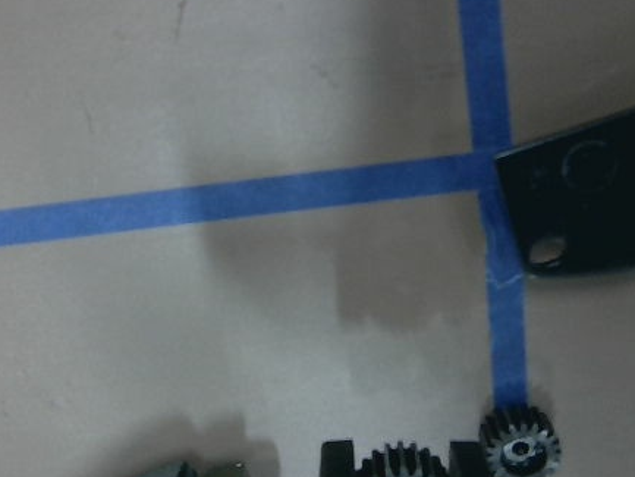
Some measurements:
Taking depth into account, what's the distance between point [310, 333] and point [417, 317]?
Answer: 3.0 cm
Taking depth into account, what's the distance between point [13, 432] and point [505, 47]?
Answer: 17.6 cm
Taking depth into account, what's the distance between point [115, 298] and point [584, 442]?
Answer: 14.2 cm
From the camera's point of view, is point [115, 298] more than 40 cm away? Answer yes or no.
Answer: no
For this image, determine the depth of point [584, 442].
Answer: 19.9 cm
Tell me the distance from the viewpoint to point [310, 333].
Answer: 19.1 cm
What is the depth value of point [417, 317]?
Answer: 18.8 cm
